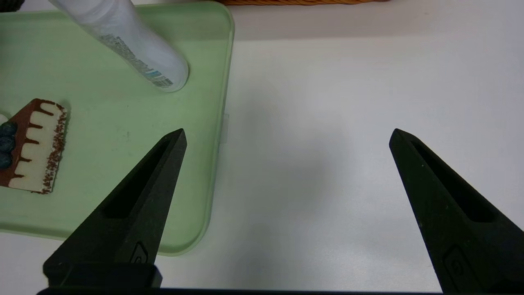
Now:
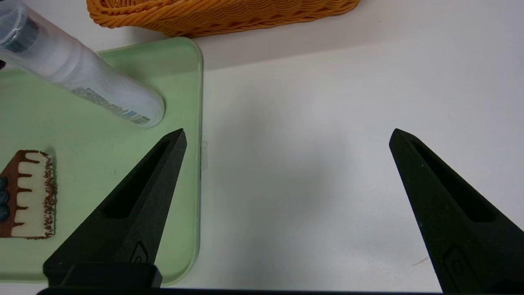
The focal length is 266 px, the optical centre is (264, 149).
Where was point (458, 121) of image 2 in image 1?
[497, 127]
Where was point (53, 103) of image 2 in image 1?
[68, 55]
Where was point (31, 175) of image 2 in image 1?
[41, 127]
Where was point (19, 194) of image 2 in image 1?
[25, 145]
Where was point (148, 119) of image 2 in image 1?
[171, 83]
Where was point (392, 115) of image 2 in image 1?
[428, 112]
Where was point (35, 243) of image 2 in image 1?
[33, 197]
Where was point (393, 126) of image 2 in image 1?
[427, 123]
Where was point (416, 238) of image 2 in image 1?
hidden
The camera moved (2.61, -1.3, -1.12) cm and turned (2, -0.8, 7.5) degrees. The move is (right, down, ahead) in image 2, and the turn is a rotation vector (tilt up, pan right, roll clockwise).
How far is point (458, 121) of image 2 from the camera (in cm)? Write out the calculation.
In image 1: (497, 127)
Lens distortion: small
Without the rotation = (497, 127) rotated by (-2, 0.8, -7.5) degrees = (498, 105)
Shift in x = 498 - 458 = 40 px
Pixels from centre = 498 - 264 = 234 px
Depth = (focal length × move right - pixels from centre × move ahead) / shift = (266 × 2.61 - 234 × (-1.12)) / 40 = (694.26 - (-262.08)) / 40 = 956.34 / 40 = 23.9 cm
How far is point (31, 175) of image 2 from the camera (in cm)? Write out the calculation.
In image 1: (41, 127)
Lens distortion: small
Without the rotation = (41, 127) rotated by (-2, 0.8, -7.5) degrees = (47, 165)
Shift in x = 47 - 31 = 16 px
Pixels from centre = 47 - 264 = -217 px
Depth = (focal length × move right - pixels from centre × move ahead) / shift = (266 × 2.61 - (-217) × (-1.12)) / 16 = (694.26 - 243.04) / 16 = 451.22 / 16 = 28.2 cm
